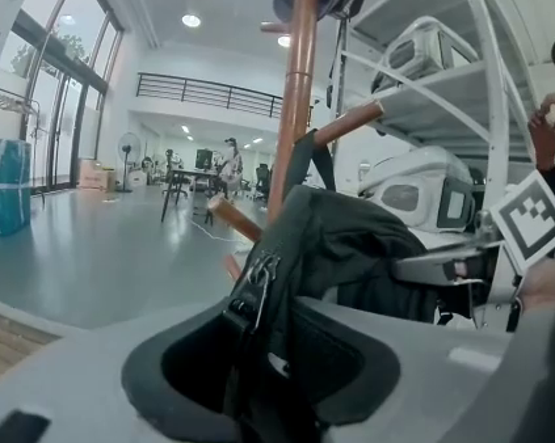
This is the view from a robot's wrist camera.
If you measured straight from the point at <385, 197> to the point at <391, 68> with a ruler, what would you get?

40.7 cm

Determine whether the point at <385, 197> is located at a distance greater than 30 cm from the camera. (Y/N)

Y

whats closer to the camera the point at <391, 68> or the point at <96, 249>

The point at <391, 68>

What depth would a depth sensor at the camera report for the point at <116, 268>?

134.8 cm

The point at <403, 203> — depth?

52.0 cm

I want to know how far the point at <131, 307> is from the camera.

103.7 cm

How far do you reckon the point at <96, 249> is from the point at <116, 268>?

44.0 cm

